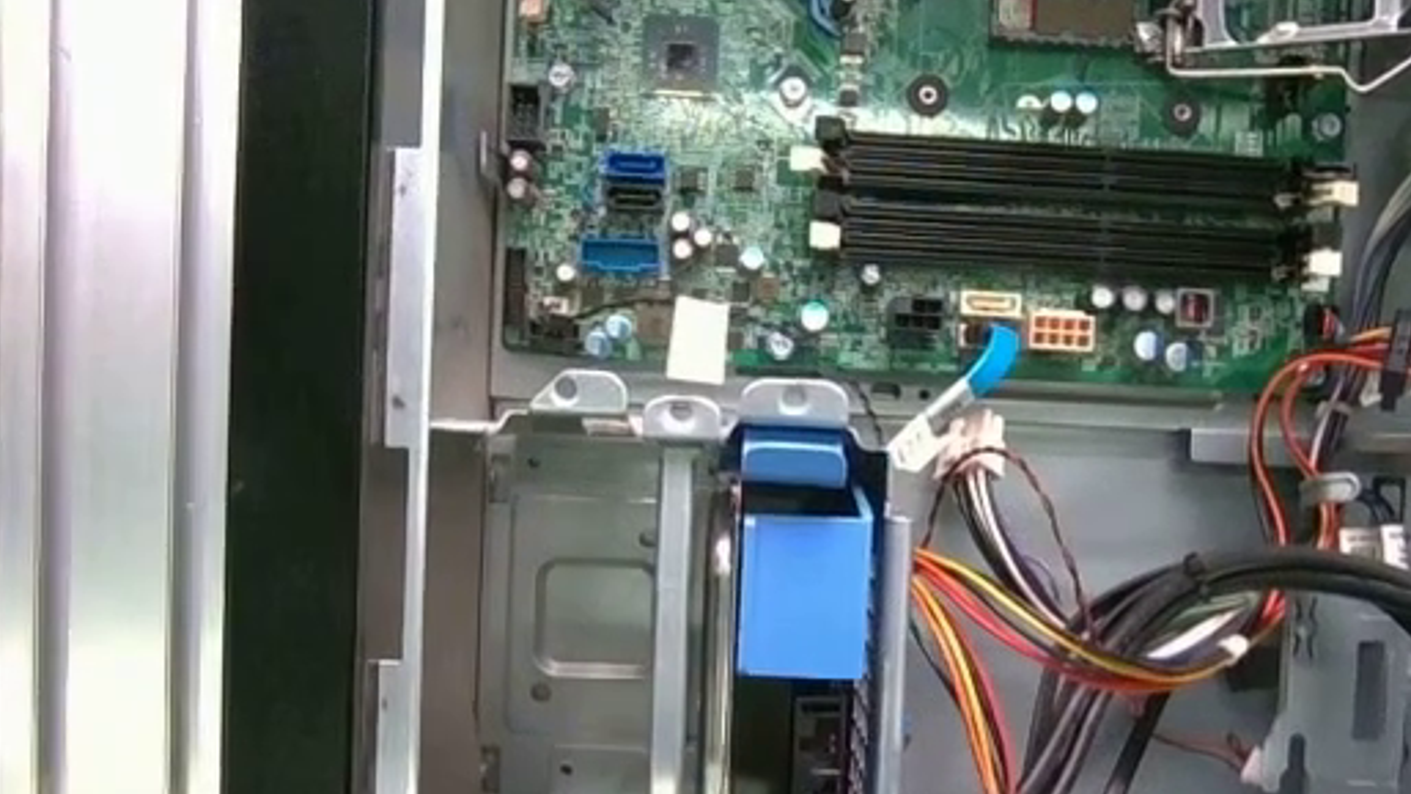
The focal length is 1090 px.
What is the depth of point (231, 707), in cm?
15.5
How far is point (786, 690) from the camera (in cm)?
18.0
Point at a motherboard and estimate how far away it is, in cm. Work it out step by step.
Position in the image: (844, 94)
Endpoints: (509, 67), (1346, 99)
Apparent span = sqrt((1346 - 509)^2 + (99 - 67)^2) = 838 px
Actual span: about 24.3 cm
Depth = focal length * actual span / apparent span = 1090 * 24.3 / 838 = 31.6 cm
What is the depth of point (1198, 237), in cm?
31.2
